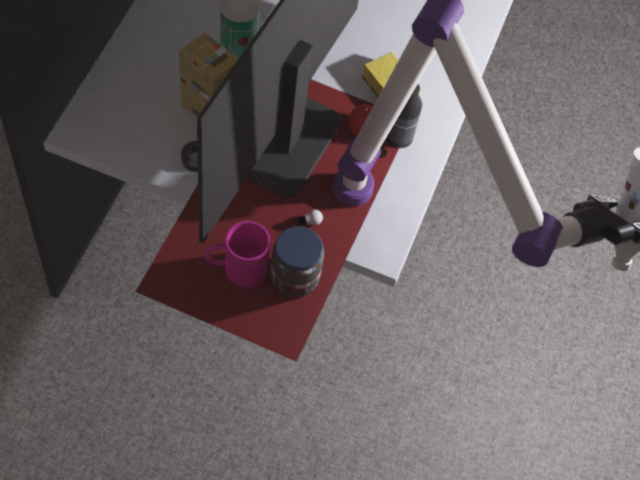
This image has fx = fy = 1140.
1. Seen from the camera, which is farther off, point x=427, y=440 or the bulb located at x=310, y=218? Tell me briefly.
Point x=427, y=440, by depth.
2. I want to know how far the bottle located at x=406, y=122 is from the camera. No need to be exact. Tell me briefly.
About 7 feet.
3. Find out if the jar located at x=297, y=261 is farther than 8 feet from the camera
no
4. Say whether the box located at x=202, y=71 is located less than 14 feet from the camera that shot this.
yes
5. Find the distance between point x=559, y=209 and the camera. No need to be exact. Tell me briefly.
Approximately 10 feet.
